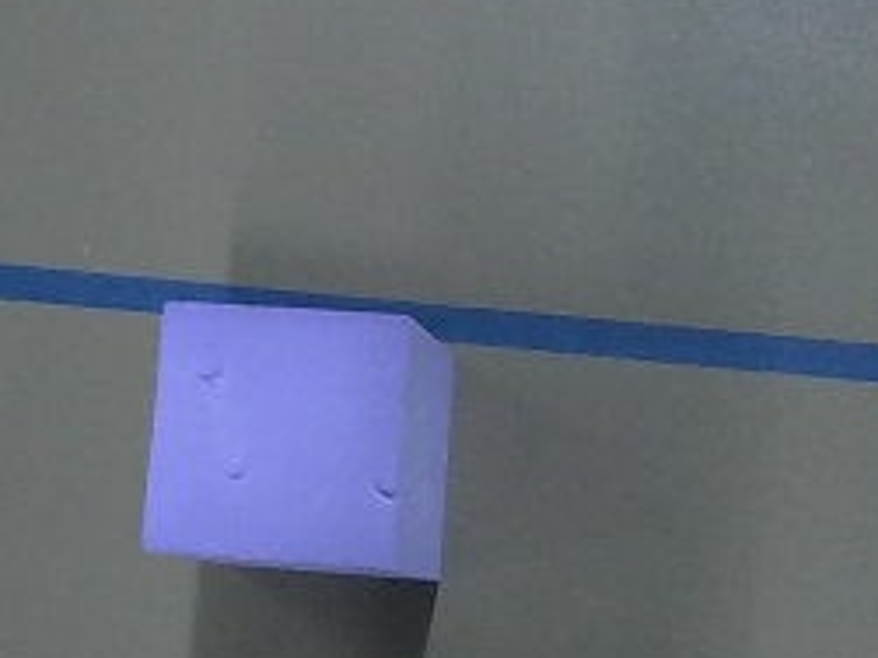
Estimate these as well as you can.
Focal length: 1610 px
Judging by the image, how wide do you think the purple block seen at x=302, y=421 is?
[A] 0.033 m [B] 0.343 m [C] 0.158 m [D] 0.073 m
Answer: [D] 0.073 m
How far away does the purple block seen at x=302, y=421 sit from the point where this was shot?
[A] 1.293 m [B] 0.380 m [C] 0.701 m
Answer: [B] 0.380 m
